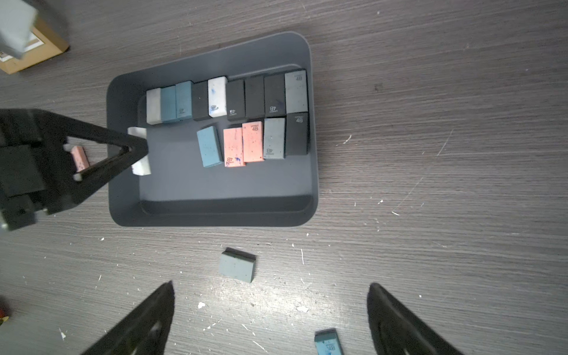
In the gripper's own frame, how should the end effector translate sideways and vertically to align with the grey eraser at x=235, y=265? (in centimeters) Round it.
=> left by 5 / down by 11
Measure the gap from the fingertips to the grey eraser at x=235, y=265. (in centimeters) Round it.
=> 17
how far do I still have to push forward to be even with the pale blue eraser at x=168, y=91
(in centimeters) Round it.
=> 23
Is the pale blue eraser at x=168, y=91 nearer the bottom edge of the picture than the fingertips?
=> no
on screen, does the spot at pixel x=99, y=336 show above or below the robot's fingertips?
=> below
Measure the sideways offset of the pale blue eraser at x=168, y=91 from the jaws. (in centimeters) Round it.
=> left by 15
